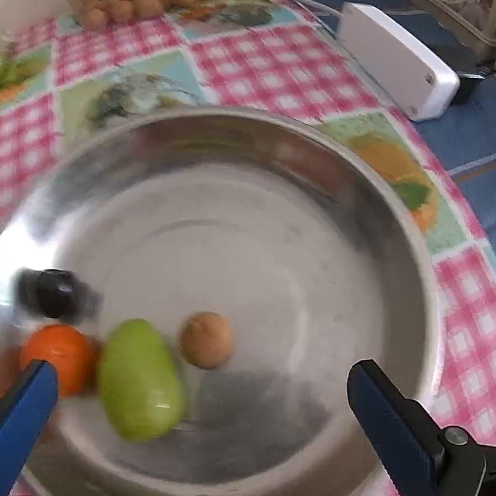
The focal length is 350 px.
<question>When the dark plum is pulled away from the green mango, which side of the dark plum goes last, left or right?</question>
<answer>Right.</answer>
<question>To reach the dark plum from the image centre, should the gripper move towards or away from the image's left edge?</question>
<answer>Towards.</answer>
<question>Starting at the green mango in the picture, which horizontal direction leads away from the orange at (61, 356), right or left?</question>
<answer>Right.</answer>
